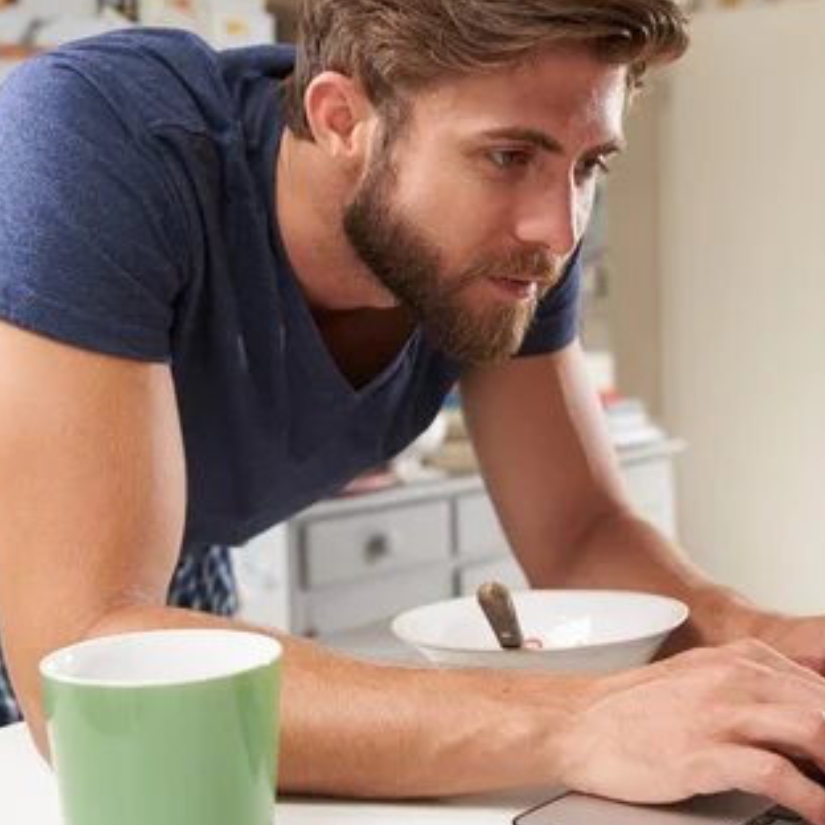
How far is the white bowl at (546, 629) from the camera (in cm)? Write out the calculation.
Opposite edges: (391, 621), (685, 621)
True span across the line of sight ~ 20.7 cm
Span in the image = 685 - 391 = 294 px
Focal length ~ 1450 px
Depth = focal length * true span / span in the image = 1450 * 20.7 / 294 = 102.1 cm
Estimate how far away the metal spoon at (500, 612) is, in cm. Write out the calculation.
Opposite edges: (488, 581), (514, 651)
True span across the line of sight ~ 5.0 cm
Span in the image = sqrt((514 - 488)**2 + (651 - 581)**2) = 75 px
Depth = focal length * true span / span in the image = 1450 * 5.0 / 75 = 96.7 cm
